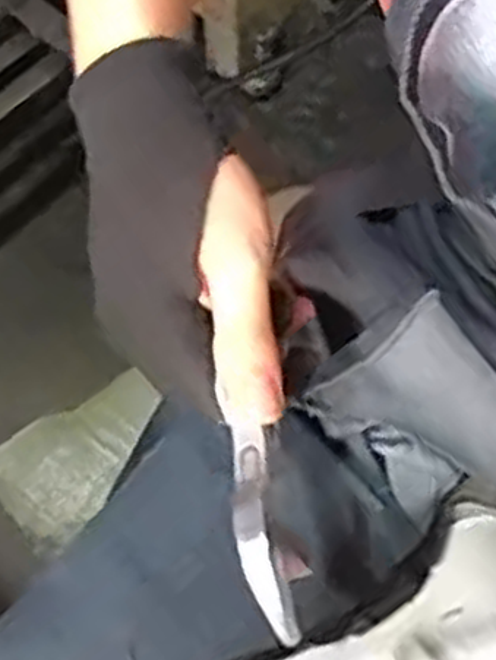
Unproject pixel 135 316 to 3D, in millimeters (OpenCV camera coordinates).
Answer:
(-39, -5, 360)

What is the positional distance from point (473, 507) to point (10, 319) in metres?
0.92

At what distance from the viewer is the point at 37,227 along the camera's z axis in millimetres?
1317

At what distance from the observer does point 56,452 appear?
0.66m

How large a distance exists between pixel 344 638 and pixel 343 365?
0.12 m

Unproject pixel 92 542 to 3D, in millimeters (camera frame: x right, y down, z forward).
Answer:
(-69, 95, 469)

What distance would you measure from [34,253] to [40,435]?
0.68 metres

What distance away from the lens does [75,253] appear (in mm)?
1313

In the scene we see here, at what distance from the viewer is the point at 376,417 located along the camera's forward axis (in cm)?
47.1

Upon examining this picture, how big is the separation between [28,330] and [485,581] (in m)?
0.95

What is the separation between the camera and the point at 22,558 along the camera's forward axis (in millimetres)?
1287

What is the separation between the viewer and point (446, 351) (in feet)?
1.53

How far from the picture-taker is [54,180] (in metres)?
1.34

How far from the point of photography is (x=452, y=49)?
1.010 feet

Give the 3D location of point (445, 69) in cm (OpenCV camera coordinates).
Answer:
(6.0, -7.9, 31.1)

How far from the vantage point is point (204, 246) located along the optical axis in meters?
0.37

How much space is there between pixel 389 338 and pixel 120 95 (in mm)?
173
